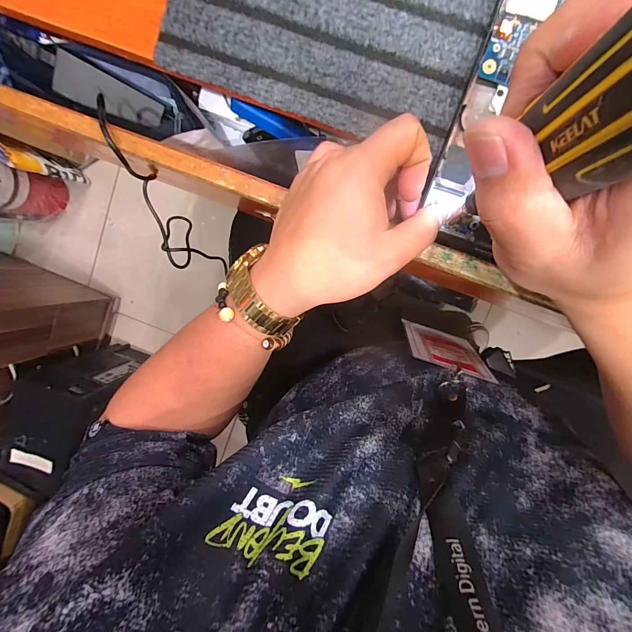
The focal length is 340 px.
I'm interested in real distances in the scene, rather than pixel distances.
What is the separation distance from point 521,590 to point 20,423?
1120 mm

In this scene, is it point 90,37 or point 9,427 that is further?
point 9,427

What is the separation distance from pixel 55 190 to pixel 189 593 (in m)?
1.303

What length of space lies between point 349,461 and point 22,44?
1.681 ft

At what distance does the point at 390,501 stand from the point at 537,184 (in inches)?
8.12

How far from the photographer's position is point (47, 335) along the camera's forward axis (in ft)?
3.030

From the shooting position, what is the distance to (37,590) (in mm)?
179

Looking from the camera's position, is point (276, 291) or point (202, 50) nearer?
point (276, 291)

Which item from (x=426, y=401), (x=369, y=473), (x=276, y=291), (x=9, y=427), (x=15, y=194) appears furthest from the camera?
(x=15, y=194)

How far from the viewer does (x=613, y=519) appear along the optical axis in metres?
0.232

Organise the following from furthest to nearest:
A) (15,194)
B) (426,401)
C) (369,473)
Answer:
(15,194) > (426,401) > (369,473)

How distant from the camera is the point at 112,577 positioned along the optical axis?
16.5 cm

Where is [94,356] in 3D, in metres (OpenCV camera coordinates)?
(-0.732, 0.133, 1.106)

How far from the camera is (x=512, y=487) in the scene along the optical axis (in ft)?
0.891

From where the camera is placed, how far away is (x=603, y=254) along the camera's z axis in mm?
123

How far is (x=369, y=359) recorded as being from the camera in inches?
15.15

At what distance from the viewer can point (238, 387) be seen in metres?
0.292

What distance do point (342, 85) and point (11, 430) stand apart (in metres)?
1.122

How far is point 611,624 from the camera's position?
0.180m

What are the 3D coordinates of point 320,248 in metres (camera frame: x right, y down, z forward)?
(0.003, -0.041, 0.205)

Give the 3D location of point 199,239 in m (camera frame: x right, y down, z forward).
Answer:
(-0.378, -0.247, 1.085)

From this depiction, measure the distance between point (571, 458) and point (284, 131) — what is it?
0.416m

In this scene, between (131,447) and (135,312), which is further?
(135,312)
